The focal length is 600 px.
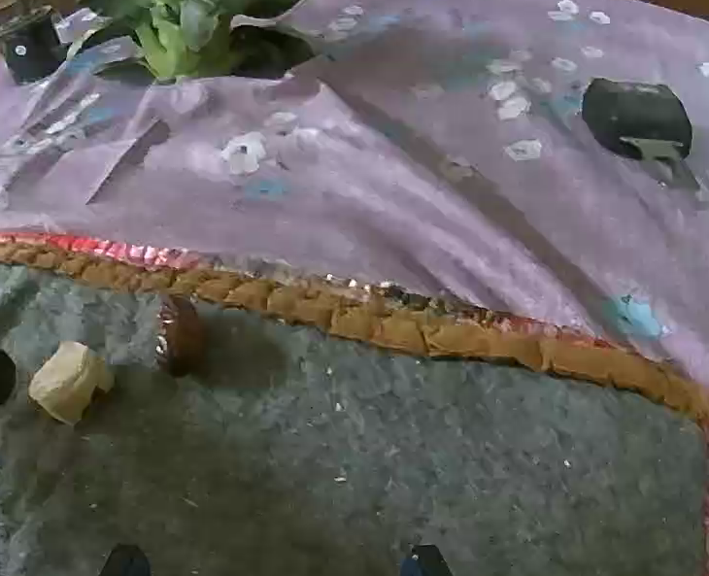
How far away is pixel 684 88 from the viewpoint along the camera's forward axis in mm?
338

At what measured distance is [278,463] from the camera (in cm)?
16.0

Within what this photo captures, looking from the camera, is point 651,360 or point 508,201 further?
point 508,201

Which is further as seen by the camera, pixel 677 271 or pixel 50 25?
pixel 50 25

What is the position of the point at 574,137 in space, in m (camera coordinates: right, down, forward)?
(0.113, -0.080, 0.287)

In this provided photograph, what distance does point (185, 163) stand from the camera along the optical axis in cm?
29.6

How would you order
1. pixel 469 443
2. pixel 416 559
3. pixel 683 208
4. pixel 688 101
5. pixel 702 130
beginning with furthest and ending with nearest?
pixel 688 101 → pixel 702 130 → pixel 683 208 → pixel 469 443 → pixel 416 559

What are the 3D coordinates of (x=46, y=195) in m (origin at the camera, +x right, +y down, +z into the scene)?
(-0.169, -0.058, 0.302)

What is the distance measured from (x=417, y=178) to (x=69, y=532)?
0.182 m

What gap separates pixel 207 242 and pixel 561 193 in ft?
0.499

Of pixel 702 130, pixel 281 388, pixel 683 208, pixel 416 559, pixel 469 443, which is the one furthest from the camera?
pixel 702 130

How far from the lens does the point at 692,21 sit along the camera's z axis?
1.407 ft

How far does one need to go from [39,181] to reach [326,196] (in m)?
0.186

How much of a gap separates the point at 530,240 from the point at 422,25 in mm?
273

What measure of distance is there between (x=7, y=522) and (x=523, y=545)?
0.497ft

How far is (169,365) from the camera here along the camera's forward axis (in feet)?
0.585

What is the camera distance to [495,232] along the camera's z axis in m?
0.218

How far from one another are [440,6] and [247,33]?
0.576ft

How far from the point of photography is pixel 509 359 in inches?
6.80

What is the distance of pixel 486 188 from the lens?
0.844ft

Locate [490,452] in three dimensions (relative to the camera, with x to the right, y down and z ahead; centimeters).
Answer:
(3.8, 4.3, 15.5)

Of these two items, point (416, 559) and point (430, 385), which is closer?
point (416, 559)

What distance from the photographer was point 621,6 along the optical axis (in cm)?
45.8
